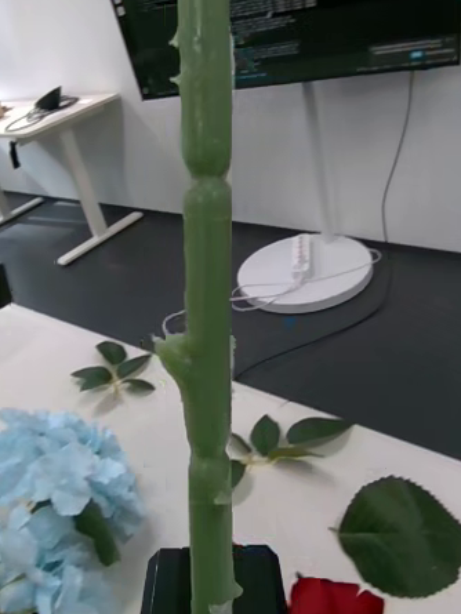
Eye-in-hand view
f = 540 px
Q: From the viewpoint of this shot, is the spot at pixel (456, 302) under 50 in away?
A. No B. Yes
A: A. No
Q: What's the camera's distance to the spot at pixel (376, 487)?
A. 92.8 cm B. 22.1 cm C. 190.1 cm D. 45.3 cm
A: D. 45.3 cm
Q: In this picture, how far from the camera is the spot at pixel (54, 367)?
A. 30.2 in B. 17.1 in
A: A. 30.2 in
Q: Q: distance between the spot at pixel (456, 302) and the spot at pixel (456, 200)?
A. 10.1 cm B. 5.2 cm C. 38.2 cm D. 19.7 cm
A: C. 38.2 cm
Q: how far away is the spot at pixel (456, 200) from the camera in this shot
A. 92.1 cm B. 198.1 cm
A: B. 198.1 cm
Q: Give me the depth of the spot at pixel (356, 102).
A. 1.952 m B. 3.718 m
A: A. 1.952 m
